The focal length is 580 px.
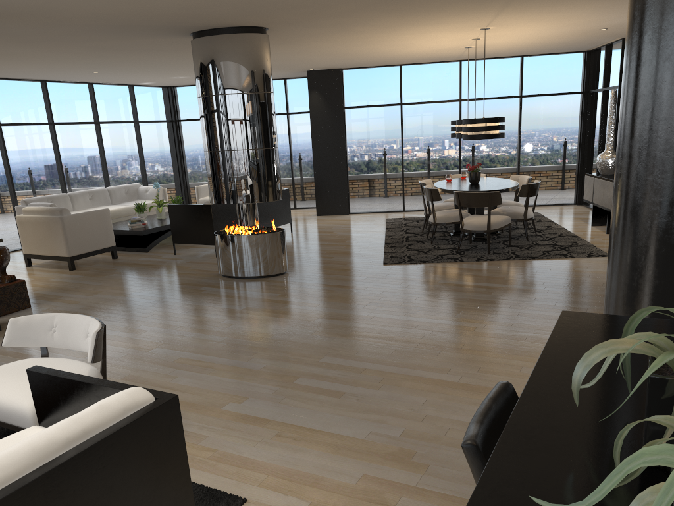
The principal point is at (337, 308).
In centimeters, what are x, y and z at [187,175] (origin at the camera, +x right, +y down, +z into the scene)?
(-337, -300, 1310)

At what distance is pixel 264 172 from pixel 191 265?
6.52 ft

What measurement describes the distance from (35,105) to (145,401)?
9.80m

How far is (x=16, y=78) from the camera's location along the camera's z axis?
9417 millimetres

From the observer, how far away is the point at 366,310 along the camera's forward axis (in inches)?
215

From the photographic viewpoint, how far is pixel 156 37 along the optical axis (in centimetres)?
651

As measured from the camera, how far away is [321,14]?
5.76 m

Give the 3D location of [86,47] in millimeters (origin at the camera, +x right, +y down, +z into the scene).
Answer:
(-2949, -3078, 6843)

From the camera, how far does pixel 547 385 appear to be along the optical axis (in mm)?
1291

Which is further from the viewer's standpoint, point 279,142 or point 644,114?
point 279,142

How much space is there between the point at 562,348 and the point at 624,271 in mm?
1317

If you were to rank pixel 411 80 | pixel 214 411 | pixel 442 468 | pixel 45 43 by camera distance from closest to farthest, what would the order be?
pixel 442 468, pixel 214 411, pixel 45 43, pixel 411 80

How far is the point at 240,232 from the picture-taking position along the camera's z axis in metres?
6.92

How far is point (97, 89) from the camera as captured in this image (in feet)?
36.0

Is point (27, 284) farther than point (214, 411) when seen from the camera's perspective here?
Yes

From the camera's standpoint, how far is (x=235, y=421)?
3.50 metres

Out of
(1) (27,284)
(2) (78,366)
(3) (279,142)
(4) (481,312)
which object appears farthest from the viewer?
(3) (279,142)

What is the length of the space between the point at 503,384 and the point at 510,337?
3.17 metres

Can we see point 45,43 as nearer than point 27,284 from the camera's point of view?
Yes

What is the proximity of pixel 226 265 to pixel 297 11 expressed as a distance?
2884 millimetres

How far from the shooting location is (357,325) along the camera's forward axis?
16.7 ft

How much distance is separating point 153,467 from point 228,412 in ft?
5.14

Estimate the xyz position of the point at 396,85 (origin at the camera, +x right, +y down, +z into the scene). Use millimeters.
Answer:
(1124, -4197, 10959)
